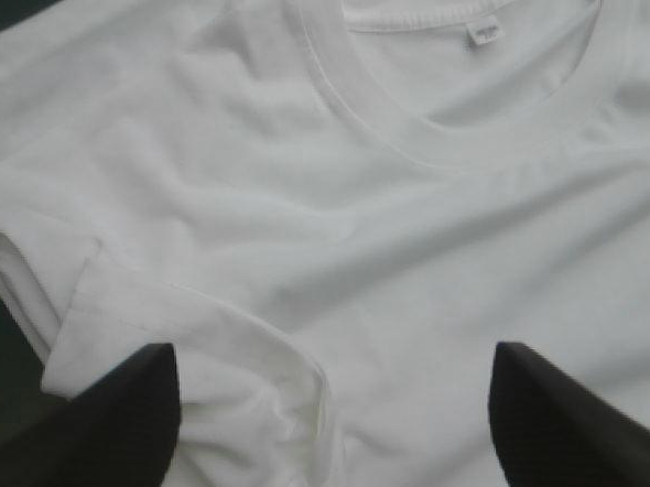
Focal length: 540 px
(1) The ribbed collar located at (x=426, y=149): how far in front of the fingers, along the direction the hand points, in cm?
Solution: 16cm
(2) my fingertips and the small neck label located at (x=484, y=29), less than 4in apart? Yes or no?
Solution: No
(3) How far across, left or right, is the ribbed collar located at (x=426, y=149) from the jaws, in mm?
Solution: 45mm to the right
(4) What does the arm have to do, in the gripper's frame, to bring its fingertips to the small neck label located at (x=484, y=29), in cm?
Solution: 7cm to the right, then 7cm up, then 19cm forward
